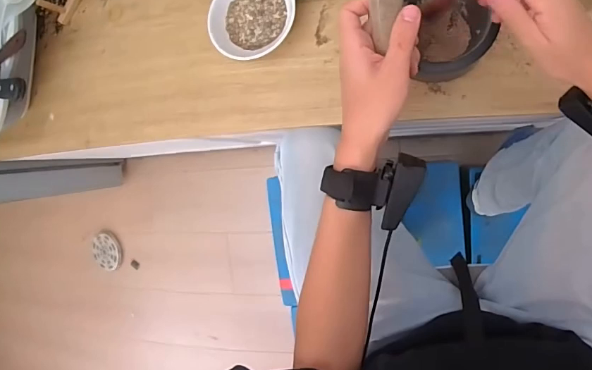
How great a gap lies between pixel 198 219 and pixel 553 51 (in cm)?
131.0

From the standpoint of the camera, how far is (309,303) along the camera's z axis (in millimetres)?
389

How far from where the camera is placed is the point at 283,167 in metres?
0.638

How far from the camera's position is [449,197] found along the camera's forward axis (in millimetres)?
1027

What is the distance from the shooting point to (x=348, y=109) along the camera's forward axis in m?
0.360

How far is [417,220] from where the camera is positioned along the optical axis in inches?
40.89

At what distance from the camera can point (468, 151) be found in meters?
1.264

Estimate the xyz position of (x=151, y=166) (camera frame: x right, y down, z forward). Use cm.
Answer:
(-51.2, -5.8, 146.4)

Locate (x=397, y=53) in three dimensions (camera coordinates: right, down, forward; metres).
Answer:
(0.079, -0.107, 0.332)

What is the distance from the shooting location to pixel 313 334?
0.382m

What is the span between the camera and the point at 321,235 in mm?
382

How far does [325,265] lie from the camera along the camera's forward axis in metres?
0.381

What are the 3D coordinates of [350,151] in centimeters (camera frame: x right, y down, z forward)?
(4.6, -2.8, 35.9)
